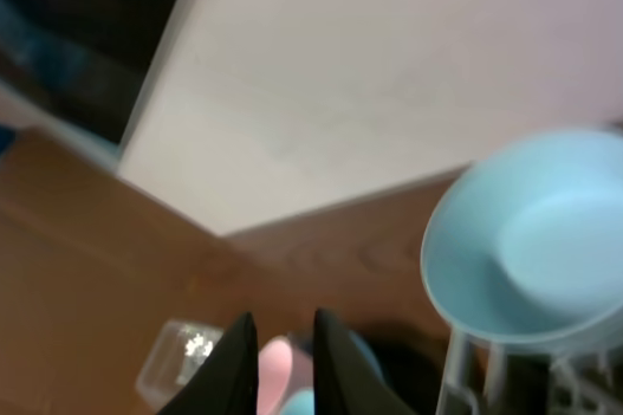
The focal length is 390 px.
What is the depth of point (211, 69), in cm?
50.4
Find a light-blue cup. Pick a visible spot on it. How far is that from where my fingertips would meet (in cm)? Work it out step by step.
Where the fingertips would meet: at (275, 341), depth ≈ 9.5 cm
Light-blue cup: at (542, 242), depth ≈ 22.3 cm
Ahead = object depth - fingertip depth = 22.3 - 9.5 = 12.8 cm
Right of the fingertips ≈ 15.6 cm
Down from the fingertips ≈ -1.0 cm
Distance = √(ahead² + right² + down²) = √(12.8² + 15.6² + (-1.0)²) = 20.2 cm
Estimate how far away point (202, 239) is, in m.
1.17
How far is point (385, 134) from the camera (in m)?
0.47
